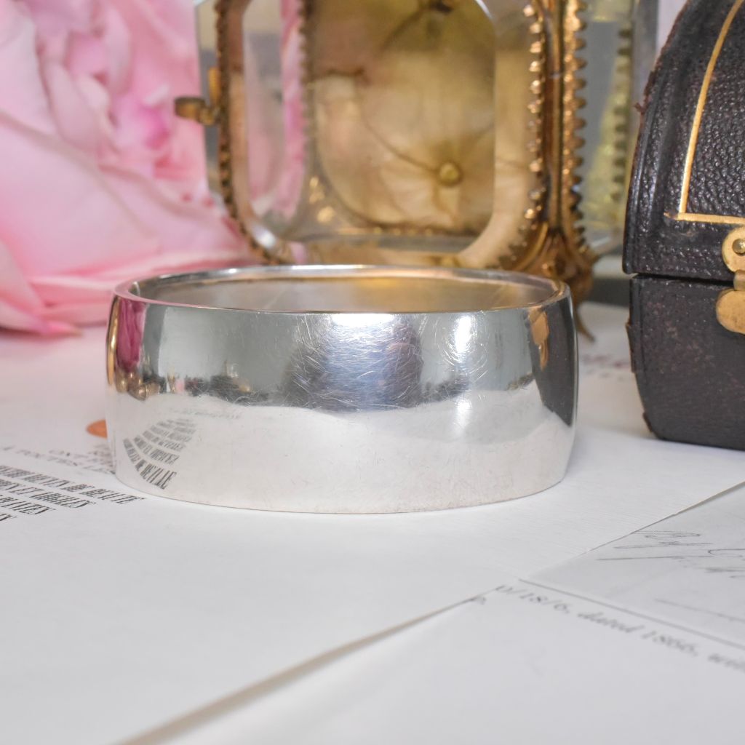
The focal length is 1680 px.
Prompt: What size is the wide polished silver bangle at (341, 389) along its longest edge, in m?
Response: 0.062 m.

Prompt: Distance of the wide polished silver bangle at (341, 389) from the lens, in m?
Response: 0.220 m.

